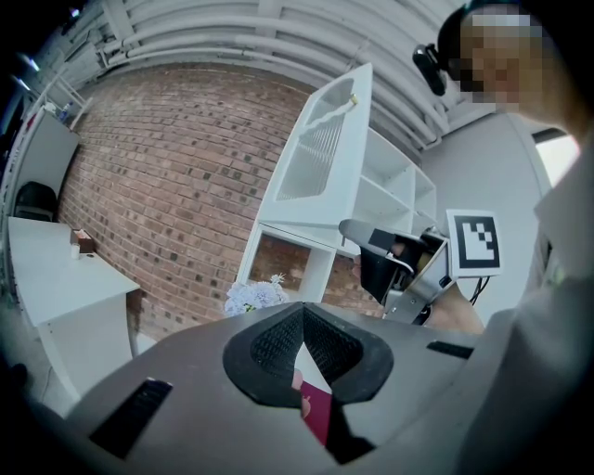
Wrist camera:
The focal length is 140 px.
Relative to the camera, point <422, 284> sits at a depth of 10.3 cm.
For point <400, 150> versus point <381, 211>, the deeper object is point <400, 150>.
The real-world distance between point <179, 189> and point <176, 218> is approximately 16.0 cm.
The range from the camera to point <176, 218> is 60.6 cm.
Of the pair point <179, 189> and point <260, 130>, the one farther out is point <260, 130>.
